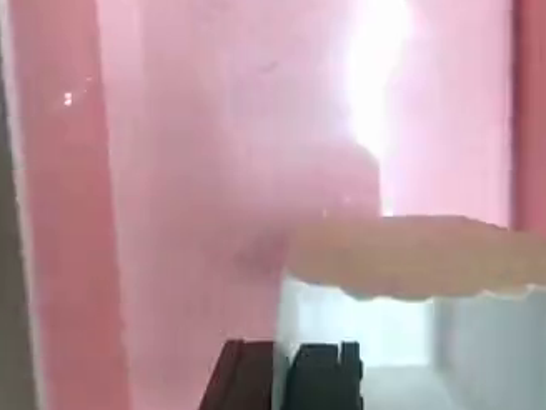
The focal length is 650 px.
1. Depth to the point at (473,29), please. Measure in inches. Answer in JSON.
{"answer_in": 12.9}
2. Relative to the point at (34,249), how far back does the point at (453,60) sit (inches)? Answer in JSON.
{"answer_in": 3.3}
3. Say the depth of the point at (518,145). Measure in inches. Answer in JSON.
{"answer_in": 13.3}
